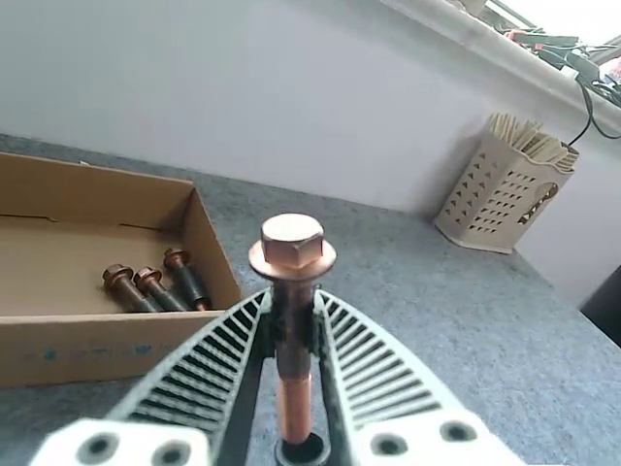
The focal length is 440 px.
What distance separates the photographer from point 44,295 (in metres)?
0.279

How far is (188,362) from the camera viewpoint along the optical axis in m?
0.097

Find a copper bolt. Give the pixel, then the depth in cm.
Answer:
[293, 292], 11.4 cm

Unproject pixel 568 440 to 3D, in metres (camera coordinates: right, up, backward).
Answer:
(0.228, -0.183, -0.387)

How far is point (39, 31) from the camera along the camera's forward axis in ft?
1.207

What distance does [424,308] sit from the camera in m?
0.472

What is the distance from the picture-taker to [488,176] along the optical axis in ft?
2.192

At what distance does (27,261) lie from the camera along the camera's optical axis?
0.968 ft

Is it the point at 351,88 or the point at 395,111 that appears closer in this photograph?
the point at 351,88

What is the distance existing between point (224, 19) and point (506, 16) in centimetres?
52.2

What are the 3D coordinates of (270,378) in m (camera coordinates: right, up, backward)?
(-0.028, -0.100, -0.303)

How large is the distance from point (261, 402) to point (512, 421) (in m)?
0.229

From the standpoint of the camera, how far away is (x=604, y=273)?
1.163m

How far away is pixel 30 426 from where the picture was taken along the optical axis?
21.7cm

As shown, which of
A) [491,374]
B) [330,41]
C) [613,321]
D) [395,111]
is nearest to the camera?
[491,374]

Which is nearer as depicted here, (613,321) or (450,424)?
(450,424)

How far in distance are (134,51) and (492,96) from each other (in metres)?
0.477

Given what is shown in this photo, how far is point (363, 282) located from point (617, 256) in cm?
100.2
